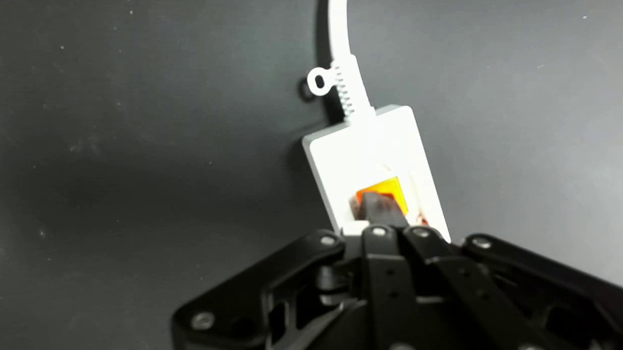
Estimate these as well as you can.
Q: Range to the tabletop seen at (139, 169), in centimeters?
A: approx. 18.9 cm
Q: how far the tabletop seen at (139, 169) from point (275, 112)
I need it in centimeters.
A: approx. 7.5 cm
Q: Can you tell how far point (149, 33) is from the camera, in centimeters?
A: approx. 18.0 cm
